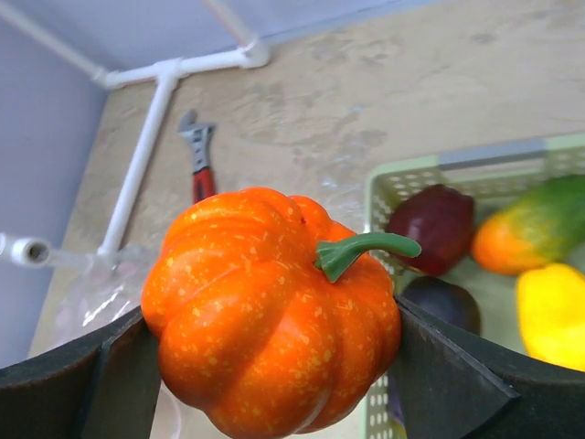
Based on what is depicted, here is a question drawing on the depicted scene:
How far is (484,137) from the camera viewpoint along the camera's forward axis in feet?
1.38

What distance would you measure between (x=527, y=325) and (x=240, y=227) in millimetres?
287

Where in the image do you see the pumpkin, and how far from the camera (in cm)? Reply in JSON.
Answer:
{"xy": [271, 302], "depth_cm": 9.6}

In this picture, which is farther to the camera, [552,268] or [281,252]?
[552,268]

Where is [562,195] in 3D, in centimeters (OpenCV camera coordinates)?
(21.7, -1.9, 32.2)

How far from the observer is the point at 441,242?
34.7cm

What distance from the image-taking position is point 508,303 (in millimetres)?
361

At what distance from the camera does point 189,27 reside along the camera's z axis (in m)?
0.66

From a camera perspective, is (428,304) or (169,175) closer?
(428,304)

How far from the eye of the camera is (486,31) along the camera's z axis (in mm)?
453

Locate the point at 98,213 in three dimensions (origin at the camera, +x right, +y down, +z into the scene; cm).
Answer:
(-35.2, -1.1, 70.7)

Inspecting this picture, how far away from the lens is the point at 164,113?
0.69 meters

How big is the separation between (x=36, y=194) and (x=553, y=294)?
2.602 feet

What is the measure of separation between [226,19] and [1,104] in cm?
43.9

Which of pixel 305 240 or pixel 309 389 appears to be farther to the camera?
pixel 305 240

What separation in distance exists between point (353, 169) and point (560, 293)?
251 millimetres

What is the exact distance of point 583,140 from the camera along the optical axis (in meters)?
0.30

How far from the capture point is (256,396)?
9.2 cm
